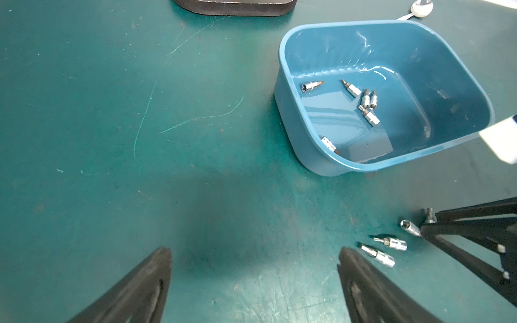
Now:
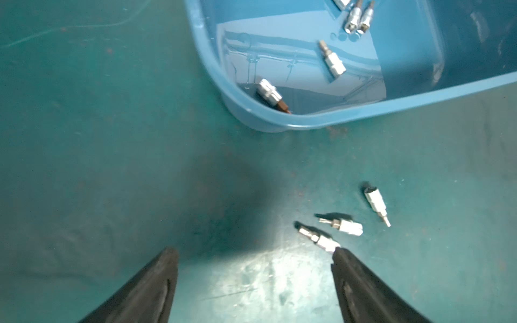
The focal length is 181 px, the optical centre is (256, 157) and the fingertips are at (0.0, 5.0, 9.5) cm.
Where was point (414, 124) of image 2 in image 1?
[420, 166]
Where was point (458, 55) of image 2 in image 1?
[438, 120]
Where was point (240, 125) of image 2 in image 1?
[307, 172]
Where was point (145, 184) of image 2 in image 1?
[250, 217]
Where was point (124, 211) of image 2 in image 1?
[238, 237]
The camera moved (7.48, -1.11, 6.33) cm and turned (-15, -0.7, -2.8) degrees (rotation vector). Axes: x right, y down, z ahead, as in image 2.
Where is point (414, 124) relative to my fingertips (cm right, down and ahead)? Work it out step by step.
In image 1: (420, 166)
Lens distortion: small, but non-square pixels can throw off triangulation
Depth ~ 17.2 cm
Right of the camera ~ 15.1 cm
Down from the camera ~ -2.9 cm
Offset = (right, down, depth) - fingertips = (15.1, -2.9, 17.2) - (0.0, 5.0, 9.5) = (15.1, -7.9, 7.7) cm
Between the fingers? no
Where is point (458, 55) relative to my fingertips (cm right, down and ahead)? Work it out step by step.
In image 1: (438, 120)
Lens distortion: small, but non-square pixels can throw off triangulation
Depth ~ 16.2 cm
Right of the camera ~ 18.2 cm
Down from the camera ~ -8.6 cm
Offset = (right, down, depth) - fingertips = (18.2, -8.6, 16.2) - (0.0, 5.0, 9.5) = (18.2, -13.6, 6.7) cm
Between the fingers? no
